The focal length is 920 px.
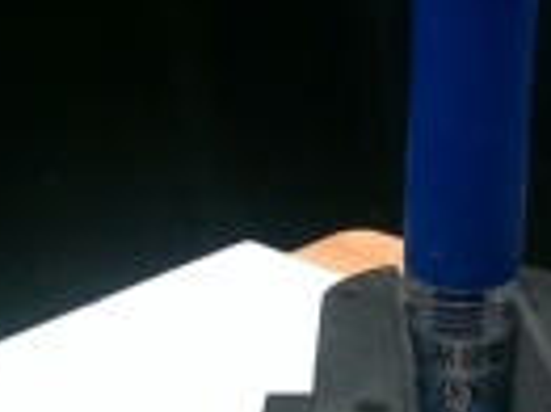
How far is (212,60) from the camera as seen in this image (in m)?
1.303

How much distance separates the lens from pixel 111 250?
4.104ft

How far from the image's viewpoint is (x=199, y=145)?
1.310 meters

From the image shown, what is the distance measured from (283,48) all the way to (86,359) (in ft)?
2.984

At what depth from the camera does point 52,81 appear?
1178 mm

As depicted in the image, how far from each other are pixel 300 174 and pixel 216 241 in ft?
0.573

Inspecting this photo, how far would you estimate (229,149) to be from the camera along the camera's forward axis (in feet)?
4.386

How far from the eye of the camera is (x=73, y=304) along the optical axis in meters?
1.231

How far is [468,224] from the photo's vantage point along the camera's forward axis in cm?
9.1

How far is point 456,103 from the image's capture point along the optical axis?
89mm

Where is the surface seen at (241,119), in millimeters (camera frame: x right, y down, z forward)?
(-45, -121, 1343)

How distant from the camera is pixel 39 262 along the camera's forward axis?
1196 mm

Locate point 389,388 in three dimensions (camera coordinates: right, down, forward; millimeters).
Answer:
(10, 16, 78)

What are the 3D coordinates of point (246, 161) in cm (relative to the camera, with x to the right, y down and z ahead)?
(-3.9, -6.2, 135.8)

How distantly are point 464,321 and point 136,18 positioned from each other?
1181 millimetres

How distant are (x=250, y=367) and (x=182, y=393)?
1.54 inches
